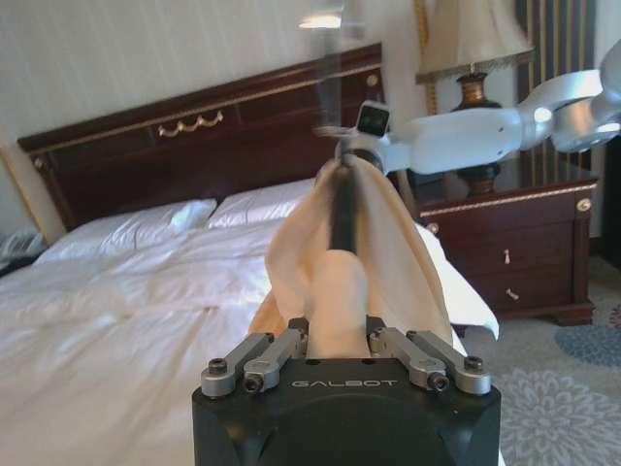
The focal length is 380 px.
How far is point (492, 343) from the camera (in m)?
1.491
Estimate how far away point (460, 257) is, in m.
1.477
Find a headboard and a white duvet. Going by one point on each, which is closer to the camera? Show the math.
Headboard: pixel (218, 141), depth ≈ 193.5 cm
White duvet: pixel (109, 340), depth ≈ 94.8 cm
Compare the depths: 94.8 < 193.5
Answer: white duvet
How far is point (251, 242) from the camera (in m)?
1.206
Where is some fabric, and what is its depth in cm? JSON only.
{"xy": [121, 233], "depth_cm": 179.9}
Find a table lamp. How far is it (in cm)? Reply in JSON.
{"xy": [477, 38], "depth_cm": 135.4}
